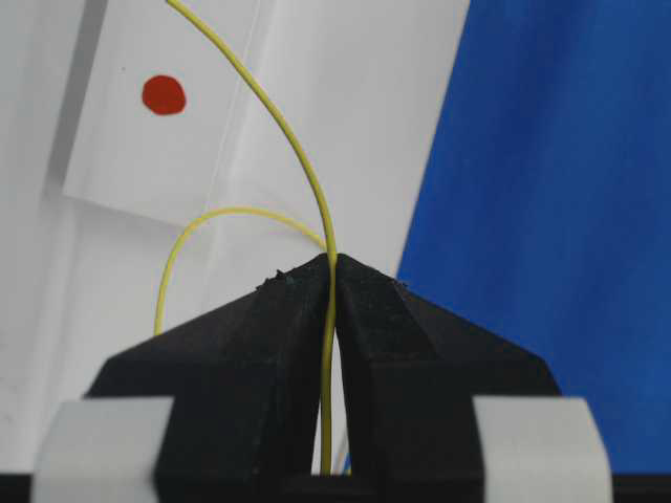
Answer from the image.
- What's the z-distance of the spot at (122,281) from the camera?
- 286 millimeters
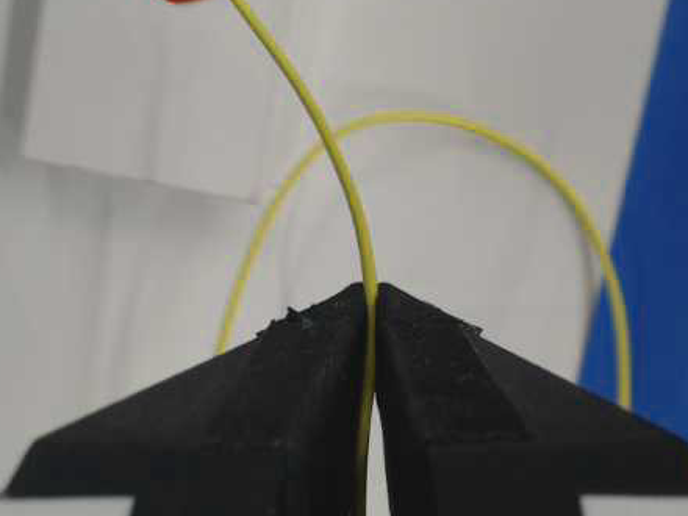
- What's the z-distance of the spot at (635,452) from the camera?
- 75 millimeters
